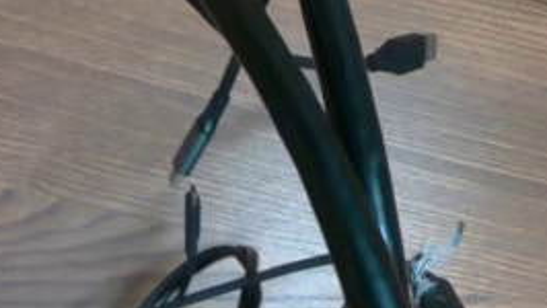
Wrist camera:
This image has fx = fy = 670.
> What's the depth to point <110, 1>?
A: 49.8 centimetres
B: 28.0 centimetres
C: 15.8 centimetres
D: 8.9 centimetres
A
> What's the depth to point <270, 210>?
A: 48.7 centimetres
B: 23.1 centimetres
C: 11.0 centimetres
A
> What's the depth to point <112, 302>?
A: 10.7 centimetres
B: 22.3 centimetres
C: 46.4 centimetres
C
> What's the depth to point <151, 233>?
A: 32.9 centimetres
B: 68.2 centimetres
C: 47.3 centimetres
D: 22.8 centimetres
C
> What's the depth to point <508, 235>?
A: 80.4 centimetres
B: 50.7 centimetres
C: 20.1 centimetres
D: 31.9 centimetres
B
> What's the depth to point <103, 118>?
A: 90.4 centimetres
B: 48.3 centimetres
B
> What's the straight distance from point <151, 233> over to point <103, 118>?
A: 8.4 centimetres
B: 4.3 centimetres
A
